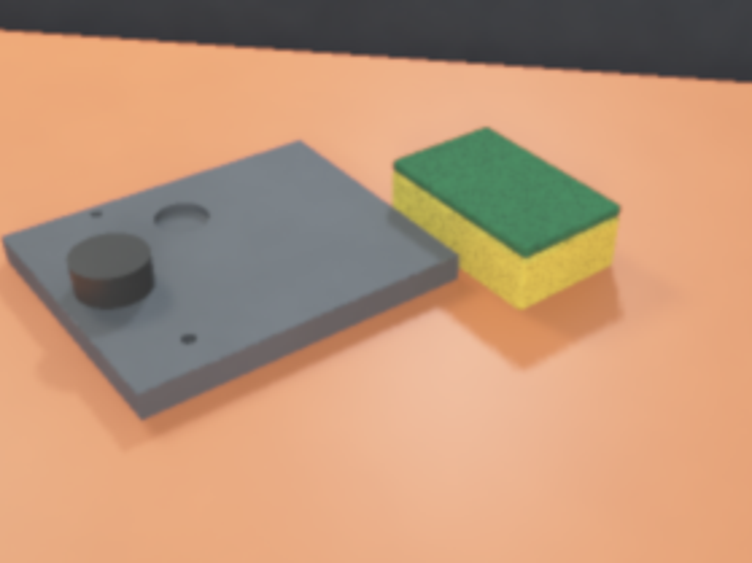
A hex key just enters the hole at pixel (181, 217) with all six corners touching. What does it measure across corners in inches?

1

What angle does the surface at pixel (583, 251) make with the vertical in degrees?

1

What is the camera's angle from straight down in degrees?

54

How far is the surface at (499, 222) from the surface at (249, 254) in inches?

5

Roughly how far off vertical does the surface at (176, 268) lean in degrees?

90

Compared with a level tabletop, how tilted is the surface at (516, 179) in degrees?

0

